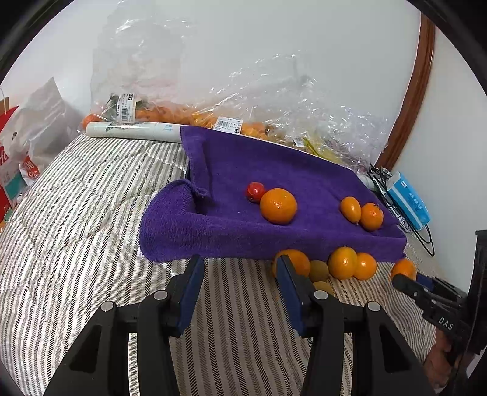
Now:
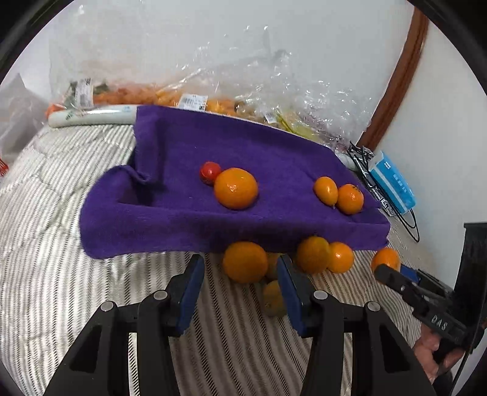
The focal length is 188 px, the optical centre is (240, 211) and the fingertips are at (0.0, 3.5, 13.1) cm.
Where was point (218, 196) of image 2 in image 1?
[263, 212]
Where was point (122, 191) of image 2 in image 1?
[187, 203]
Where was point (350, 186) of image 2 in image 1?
[372, 205]
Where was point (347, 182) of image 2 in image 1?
[369, 201]
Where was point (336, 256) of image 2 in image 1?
[362, 265]
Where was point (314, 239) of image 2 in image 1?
[344, 249]
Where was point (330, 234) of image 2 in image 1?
[356, 246]
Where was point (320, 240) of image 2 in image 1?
[349, 250]
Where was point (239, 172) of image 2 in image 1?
[282, 192]
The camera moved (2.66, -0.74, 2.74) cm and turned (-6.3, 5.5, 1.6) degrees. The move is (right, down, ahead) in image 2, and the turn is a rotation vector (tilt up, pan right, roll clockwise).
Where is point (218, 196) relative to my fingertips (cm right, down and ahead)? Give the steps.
Match in image 1: (263, 212)
Lens distortion: small
Without the rotation = (263, 212) rotated by (6.3, -5.5, -1.6) degrees = (245, 191)
Shift in x = 245 - 218 = 27 px
Pixels from centre = 245 - 240 = 5 px
Depth = (focal length * move right - pixels from centre * move ahead) / shift = (188 * 2.66 - 5 * 2.74) / 27 = (500.08 - 13.7) / 27 = 486.38 / 27 = 18.0 cm
Right of the camera = (x - centre x) * depth / focal length = (218 - 240) * 18.0 / 188 = -2.1 cm
Down from the camera = (y - centre y) * depth / focal length = (196 - 211) * 18.0 / 188 = -1.4 cm
From the fingertips = (right, down, depth) - fingertips = (-2.1, -1.4, 18.0) - (0.0, 3.5, 13.1) = (-2.1, -4.9, 4.9) cm
Would closing now pinch that exact spot? no
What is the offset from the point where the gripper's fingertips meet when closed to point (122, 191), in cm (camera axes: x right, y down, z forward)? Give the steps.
Match in image 1: (187, 203)
Lens distortion: too large to triangulate
Depth ≈ 11.4 cm
Right of the camera ≈ -8.4 cm
Down from the camera ≈ -1.5 cm
From the fingertips = (right, down, depth) - fingertips = (-8.4, -1.5, 11.4) - (0.0, 3.5, 13.1) = (-8.4, -5.0, -1.7) cm
Would closing now pinch that exact spot? no
